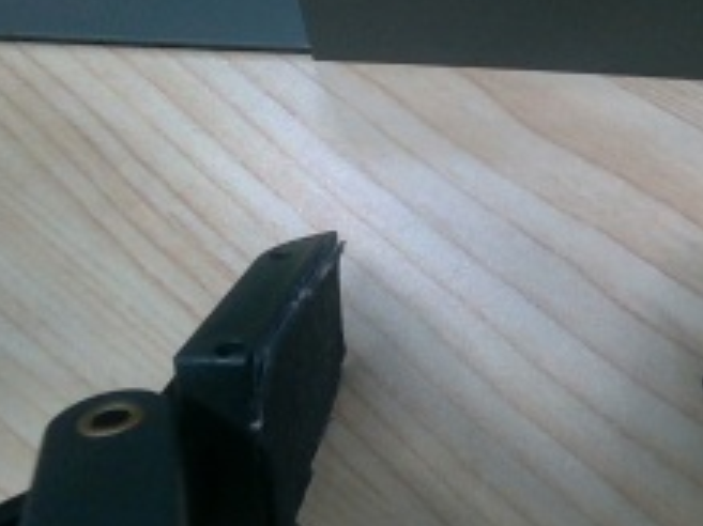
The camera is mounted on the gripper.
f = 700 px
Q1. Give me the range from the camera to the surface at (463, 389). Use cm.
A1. Close to 10.5 centimeters.

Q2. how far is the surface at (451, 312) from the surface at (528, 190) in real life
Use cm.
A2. That's roughly 2.7 centimeters.

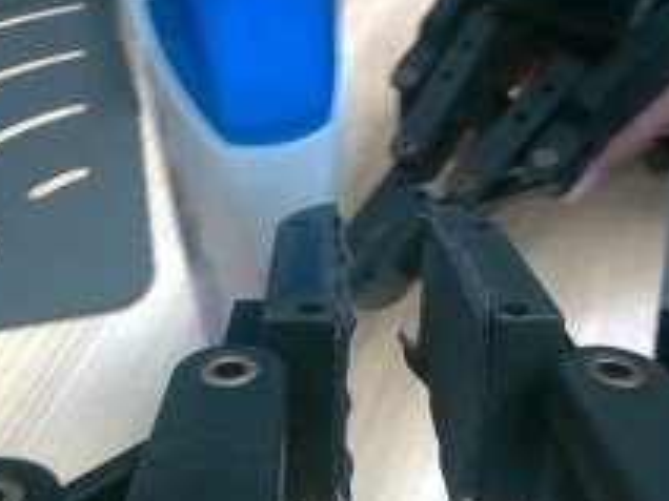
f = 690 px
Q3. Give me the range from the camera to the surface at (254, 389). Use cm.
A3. Close to 7.0 centimeters.

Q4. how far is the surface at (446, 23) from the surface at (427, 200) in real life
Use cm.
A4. That's roughly 5.3 centimeters.

